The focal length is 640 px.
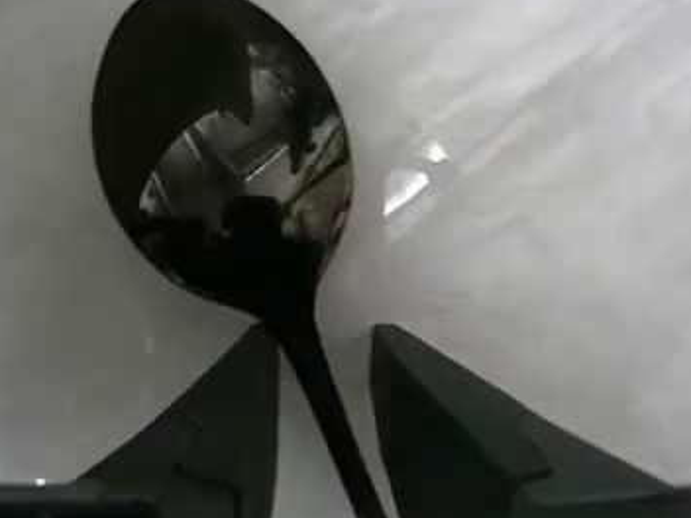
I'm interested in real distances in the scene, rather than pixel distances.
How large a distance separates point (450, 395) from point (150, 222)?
48 millimetres

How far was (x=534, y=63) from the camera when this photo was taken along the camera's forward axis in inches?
4.04

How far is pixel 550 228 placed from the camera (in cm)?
10.6

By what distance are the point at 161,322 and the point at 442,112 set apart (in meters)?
0.057

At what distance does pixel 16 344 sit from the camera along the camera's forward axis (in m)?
0.101

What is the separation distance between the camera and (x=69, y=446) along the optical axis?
0.104 metres

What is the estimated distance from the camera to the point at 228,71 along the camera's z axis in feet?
0.295

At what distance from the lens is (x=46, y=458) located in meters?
0.104

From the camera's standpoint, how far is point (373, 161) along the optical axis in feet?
0.336

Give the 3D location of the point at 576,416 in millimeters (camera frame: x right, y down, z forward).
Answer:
(37, 26, 110)

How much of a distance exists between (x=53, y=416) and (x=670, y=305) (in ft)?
0.338

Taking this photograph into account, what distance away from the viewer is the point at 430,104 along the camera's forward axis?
4.02 inches

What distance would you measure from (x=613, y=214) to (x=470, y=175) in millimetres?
24

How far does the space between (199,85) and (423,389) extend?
52 millimetres

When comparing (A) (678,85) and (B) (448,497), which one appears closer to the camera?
(B) (448,497)

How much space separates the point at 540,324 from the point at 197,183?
0.060 meters

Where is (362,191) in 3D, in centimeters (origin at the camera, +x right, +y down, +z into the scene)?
(0.2, -1.1, 10.3)

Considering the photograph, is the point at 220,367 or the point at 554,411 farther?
the point at 554,411

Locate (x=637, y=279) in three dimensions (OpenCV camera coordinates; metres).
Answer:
(0.046, 0.003, 0.108)

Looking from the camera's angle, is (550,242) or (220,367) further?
(550,242)

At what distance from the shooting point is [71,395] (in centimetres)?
10.3
